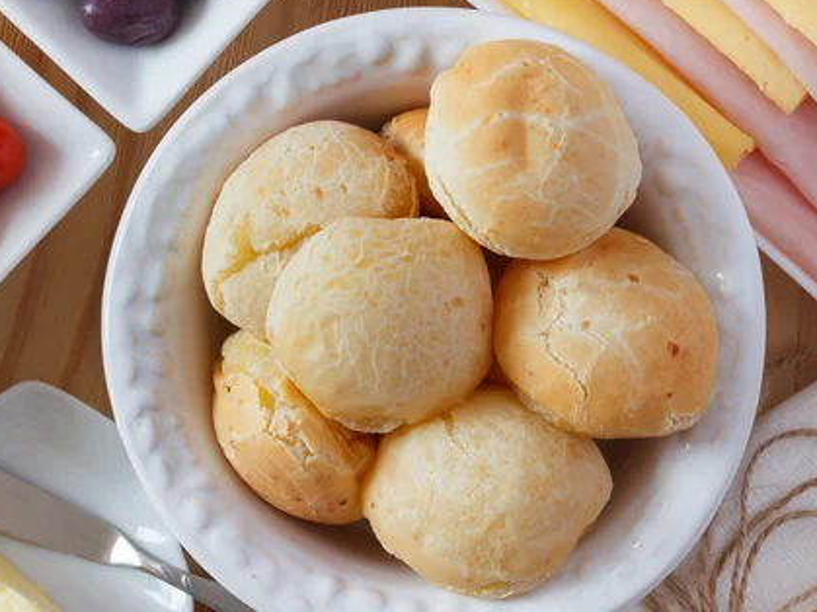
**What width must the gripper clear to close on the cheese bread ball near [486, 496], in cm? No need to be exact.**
5 cm

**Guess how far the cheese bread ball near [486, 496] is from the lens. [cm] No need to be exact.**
40 cm

